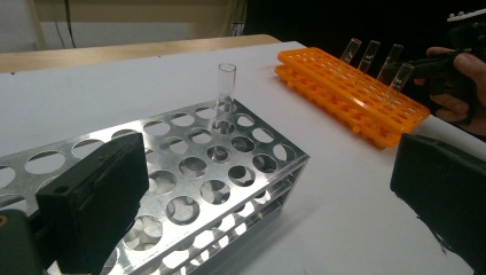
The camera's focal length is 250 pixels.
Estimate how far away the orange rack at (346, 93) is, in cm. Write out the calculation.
True size: about 23.3 cm
Opposite edges: (279, 59), (410, 131)
Size in pixels = sqrt((410 - 279)^2 + (131 - 59)^2) = 149 px
Depth = focal length * true size / size in pixels = 250 * 23.3 / 149 = 39.1 cm
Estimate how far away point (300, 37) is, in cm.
136.6
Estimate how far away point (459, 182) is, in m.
0.067
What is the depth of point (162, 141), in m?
0.177
